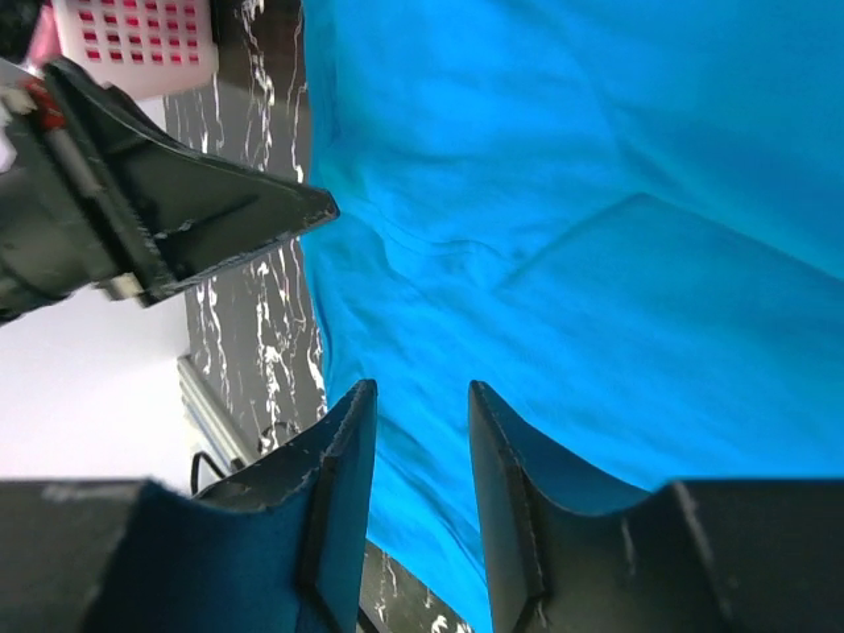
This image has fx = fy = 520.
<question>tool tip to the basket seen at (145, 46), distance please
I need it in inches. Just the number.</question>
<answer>13.7</answer>
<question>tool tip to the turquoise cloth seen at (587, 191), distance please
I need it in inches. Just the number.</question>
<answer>3.6</answer>
